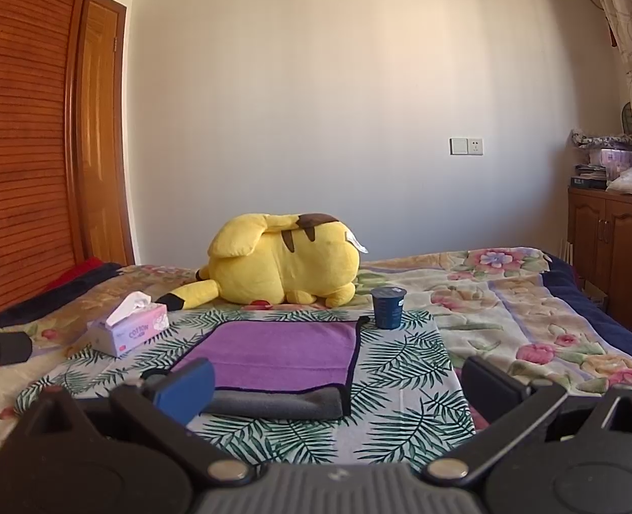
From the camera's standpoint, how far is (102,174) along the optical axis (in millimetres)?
1791

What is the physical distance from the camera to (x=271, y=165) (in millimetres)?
1871

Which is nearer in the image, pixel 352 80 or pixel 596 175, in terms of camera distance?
pixel 596 175

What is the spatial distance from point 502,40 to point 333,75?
911 mm

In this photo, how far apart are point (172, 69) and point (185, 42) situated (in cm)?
17.9

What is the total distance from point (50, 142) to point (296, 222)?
0.824 m

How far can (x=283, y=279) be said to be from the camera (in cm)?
88.8

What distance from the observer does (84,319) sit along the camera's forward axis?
0.764m

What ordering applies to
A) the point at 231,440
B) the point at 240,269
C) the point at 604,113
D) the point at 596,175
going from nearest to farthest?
the point at 231,440 < the point at 240,269 < the point at 596,175 < the point at 604,113

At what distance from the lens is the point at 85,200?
1051mm

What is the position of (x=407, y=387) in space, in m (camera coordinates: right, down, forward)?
(0.121, 0.173, 0.467)

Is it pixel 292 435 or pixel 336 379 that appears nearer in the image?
pixel 292 435

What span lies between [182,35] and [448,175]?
1683 millimetres

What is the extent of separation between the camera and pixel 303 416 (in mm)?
409

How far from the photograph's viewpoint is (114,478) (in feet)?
0.158

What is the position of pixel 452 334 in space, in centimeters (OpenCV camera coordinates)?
(25.5, 14.4, 65.7)

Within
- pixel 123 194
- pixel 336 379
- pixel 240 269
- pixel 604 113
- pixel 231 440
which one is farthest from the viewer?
pixel 123 194

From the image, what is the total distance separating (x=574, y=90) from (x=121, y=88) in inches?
100.29

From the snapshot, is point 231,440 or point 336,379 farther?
point 336,379

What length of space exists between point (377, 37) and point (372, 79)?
24.0 cm

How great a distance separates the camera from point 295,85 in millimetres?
1763

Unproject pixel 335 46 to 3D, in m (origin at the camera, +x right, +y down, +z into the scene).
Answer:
(0.084, -1.071, 1.686)

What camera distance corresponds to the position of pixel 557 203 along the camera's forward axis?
1.633m
